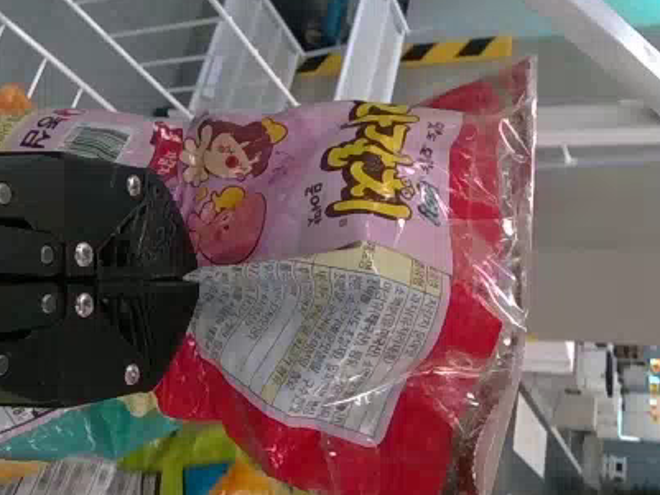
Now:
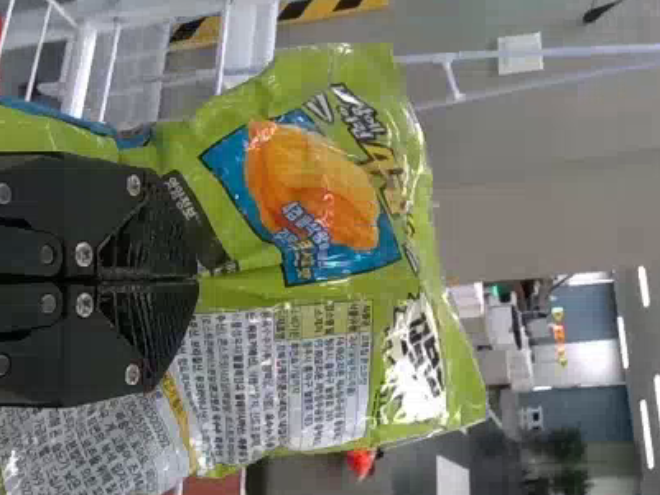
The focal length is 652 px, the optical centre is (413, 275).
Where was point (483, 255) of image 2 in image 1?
[571, 315]
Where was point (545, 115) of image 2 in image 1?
out of view
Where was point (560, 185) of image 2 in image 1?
out of view
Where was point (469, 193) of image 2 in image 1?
[570, 255]
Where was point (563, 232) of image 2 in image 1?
out of view
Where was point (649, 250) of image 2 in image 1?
out of view
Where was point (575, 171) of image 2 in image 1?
out of view
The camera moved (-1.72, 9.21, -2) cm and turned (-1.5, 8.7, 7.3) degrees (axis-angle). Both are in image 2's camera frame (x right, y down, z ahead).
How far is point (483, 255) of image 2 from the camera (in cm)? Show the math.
In image 1: (571, 315)
Lens distortion: small
With the camera's turn undone = (571, 315) rotated by (1.5, -8.7, -7.3) degrees = (472, 283)
Shift in y = 283 − 255 = 28 px
Pixels from centre = 283 − 275 = 8 px
Depth = (focal length × move down − pixels from centre × move ahead) ÷ shift = (652 × 9.21 − 8 × (-2)) ÷ 28 = (6004.92 − (-16)) ÷ 28 = 6020.92 ÷ 28 = 215.0 cm
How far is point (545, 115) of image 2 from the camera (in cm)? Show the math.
In image 1: out of view, so can't triangulate
Depth ≈ 166.2 cm
